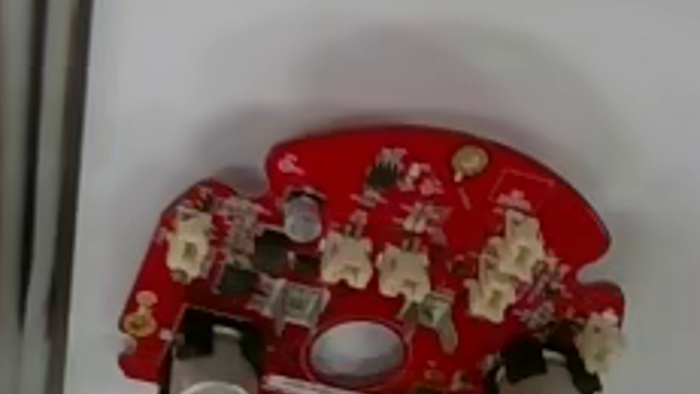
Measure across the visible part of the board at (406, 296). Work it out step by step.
Real size ≈ 8.5 cm
Edge pixels: (124, 334), (580, 273)
Size in pixels = sqrt((580 - 124)^2 + (334 - 273)^2) = 460 px
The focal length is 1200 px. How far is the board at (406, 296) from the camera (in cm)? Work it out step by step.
Depth = focal length * real size / size in pixels = 1200 * 8.5 / 460 = 22.2 cm
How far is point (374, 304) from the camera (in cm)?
22.1
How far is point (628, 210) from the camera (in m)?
0.228
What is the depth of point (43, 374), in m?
0.229
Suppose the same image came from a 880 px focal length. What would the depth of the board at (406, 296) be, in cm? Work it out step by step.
Depth = focal length * real size / size in pixels = 880 * 8.5 / 460 = 16.3 cm
